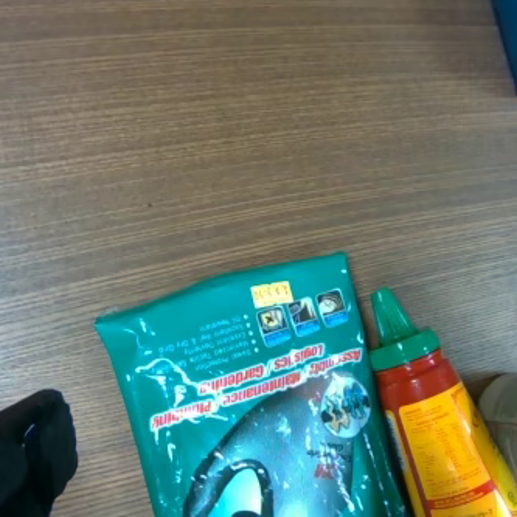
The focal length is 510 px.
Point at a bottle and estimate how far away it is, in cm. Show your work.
Pixel: (454, 464)
Endpoints: (392, 435), (468, 395)
Size in pixels = √((468 - 392)² + (435 - 395)²) = 86 px
True size ≈ 4.6 cm
Depth = focal length · true size / size in pixels = 510 · 4.6 / 86 = 27.3 cm
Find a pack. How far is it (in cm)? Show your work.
Pixel: (239, 356)
Endpoints: (136, 436), (372, 381)
Size in pixels = √((372 - 136)² + (436 - 381)²) = 242 px
True size ≈ 12.6 cm
Depth = focal length · true size / size in pixels = 510 · 12.6 / 242 = 26.6 cm
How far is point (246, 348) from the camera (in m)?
0.264
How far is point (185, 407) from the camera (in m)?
0.253
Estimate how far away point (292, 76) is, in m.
0.324
